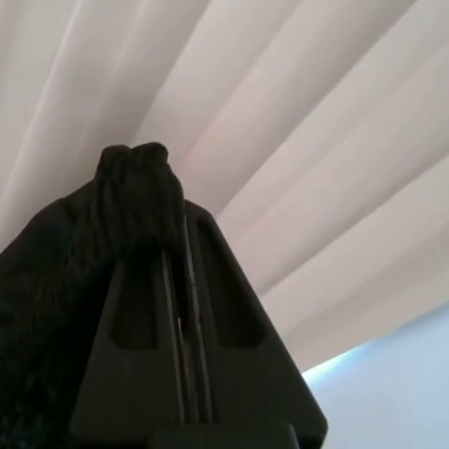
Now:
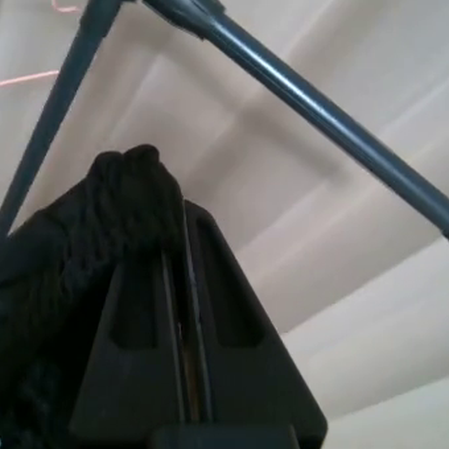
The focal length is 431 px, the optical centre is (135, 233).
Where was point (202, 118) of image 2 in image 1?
out of view
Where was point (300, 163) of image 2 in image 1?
out of view
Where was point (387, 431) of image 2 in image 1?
[251, 226]
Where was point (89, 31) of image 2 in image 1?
out of view
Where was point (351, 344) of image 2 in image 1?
[186, 132]
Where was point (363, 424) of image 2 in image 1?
[229, 225]
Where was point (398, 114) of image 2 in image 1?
out of view
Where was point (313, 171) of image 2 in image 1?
out of view
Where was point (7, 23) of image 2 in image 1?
out of view
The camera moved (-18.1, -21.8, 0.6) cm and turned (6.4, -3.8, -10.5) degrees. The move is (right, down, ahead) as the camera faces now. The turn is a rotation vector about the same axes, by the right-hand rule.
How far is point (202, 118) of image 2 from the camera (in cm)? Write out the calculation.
Match in image 1: out of view, so can't triangulate
Depth ≈ 55.3 cm
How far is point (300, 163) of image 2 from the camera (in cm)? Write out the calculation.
Match in image 1: out of view, so can't triangulate
Depth ≈ 49.5 cm
